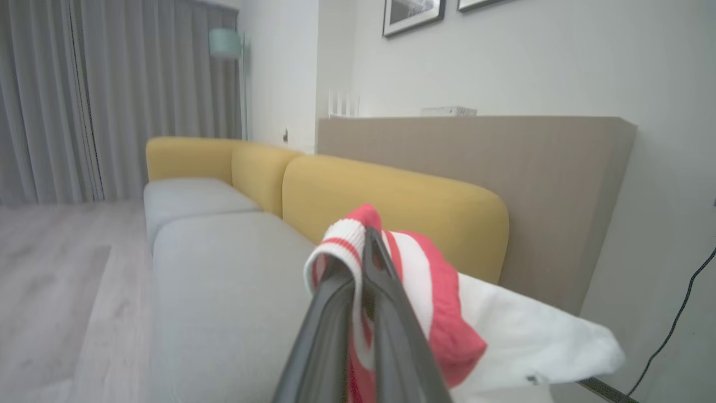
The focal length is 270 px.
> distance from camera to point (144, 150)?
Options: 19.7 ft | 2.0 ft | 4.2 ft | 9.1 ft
9.1 ft
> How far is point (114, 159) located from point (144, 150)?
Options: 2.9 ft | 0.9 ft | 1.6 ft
0.9 ft
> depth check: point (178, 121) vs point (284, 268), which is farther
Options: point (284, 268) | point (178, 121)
point (178, 121)
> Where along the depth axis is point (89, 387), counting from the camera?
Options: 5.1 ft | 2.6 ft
2.6 ft
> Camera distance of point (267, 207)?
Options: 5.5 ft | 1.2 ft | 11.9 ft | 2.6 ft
5.5 ft
